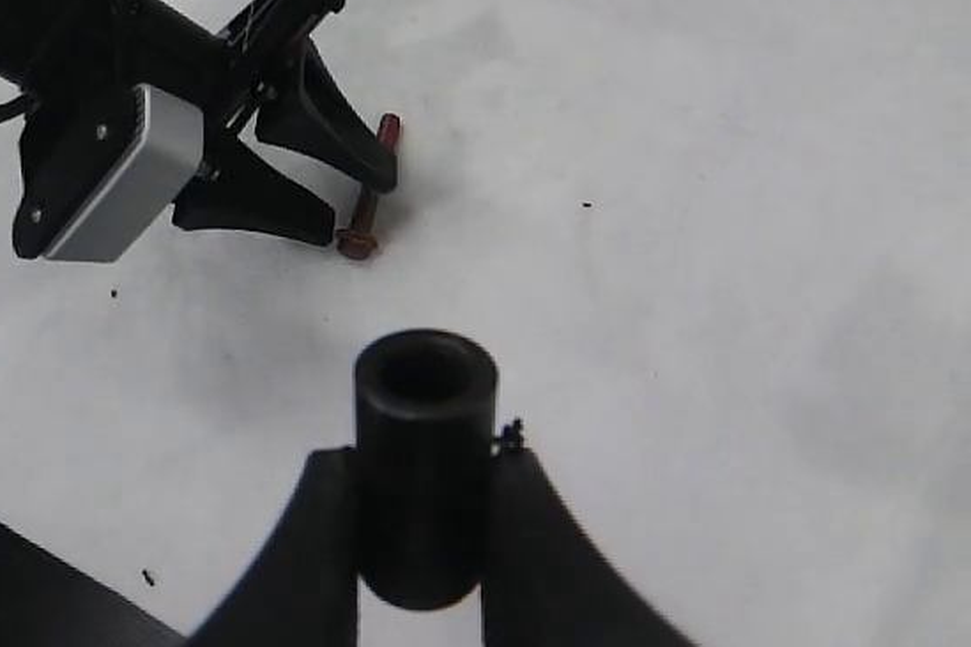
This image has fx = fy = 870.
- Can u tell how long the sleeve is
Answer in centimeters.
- Around 3.5 cm
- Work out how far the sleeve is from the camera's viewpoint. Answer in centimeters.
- Around 9.7 cm
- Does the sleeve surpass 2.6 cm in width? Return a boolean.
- False
